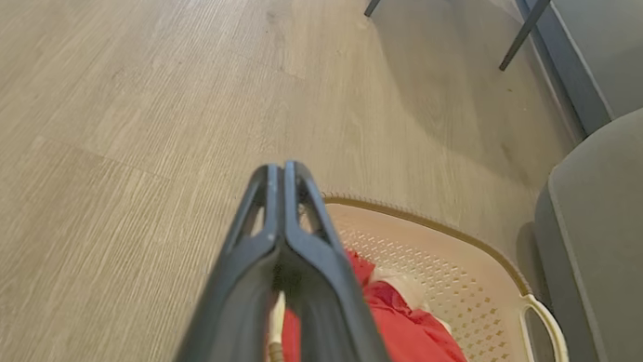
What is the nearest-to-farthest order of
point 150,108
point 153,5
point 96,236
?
point 96,236, point 150,108, point 153,5

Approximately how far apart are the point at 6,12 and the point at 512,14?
4.452ft

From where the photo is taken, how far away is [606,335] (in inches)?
22.96

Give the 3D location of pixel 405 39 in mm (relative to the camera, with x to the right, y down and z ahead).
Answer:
(204, -344, 1079)

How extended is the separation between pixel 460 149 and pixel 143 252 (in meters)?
0.63

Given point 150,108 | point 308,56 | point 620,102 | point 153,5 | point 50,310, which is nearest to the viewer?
point 50,310

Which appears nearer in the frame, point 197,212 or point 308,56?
point 197,212

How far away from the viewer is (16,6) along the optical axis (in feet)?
2.22

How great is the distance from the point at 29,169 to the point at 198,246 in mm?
229

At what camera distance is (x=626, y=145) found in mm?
639

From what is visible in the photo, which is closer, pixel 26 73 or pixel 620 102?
pixel 26 73

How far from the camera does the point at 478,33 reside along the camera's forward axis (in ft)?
4.06

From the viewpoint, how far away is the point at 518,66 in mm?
1210

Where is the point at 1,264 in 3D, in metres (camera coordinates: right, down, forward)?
(-0.337, 0.089, 0.468)

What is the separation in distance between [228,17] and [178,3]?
0.325ft

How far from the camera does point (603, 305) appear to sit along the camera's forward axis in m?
0.60

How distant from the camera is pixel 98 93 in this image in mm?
646

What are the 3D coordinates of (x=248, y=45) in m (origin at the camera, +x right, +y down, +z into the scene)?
(-0.141, -0.263, 0.845)

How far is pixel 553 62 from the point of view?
1300mm

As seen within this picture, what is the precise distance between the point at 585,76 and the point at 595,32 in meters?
0.12

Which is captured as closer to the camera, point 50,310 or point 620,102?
point 50,310

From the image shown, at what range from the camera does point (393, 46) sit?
1.04m

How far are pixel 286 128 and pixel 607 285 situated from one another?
0.49 m
